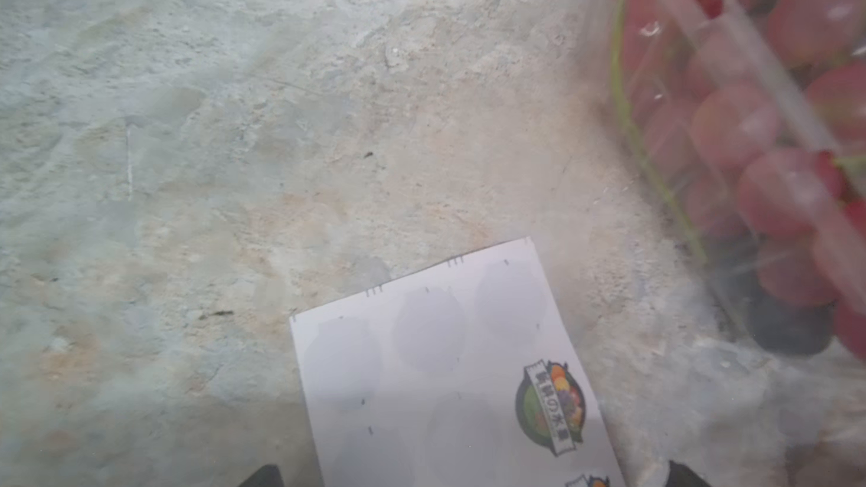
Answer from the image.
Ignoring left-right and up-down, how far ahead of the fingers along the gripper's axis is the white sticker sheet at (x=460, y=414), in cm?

1.3

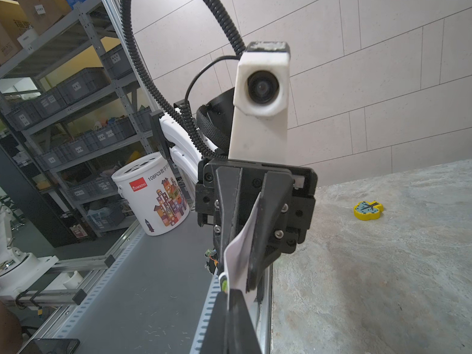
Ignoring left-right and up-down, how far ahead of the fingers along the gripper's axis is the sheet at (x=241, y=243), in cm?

2.5

